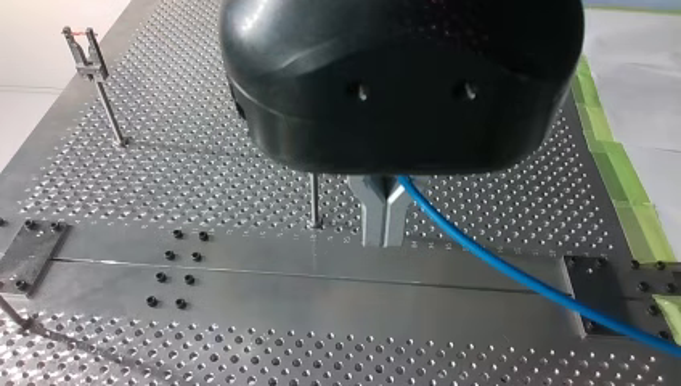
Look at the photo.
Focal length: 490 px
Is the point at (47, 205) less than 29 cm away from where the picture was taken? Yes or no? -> No.
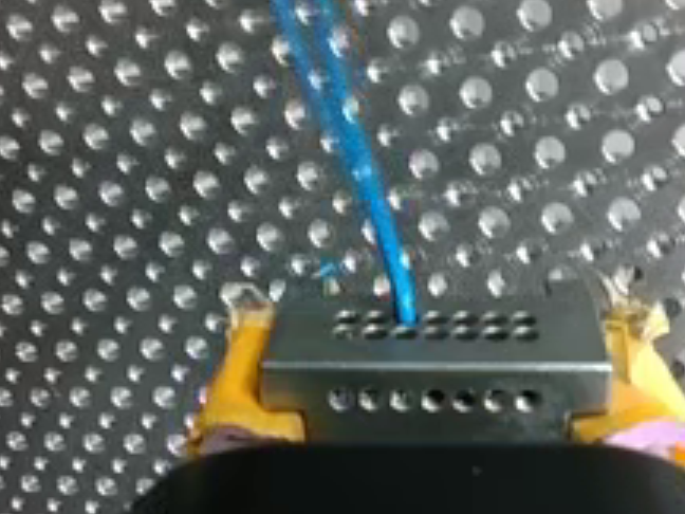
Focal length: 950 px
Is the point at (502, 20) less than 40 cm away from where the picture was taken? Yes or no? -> Yes.
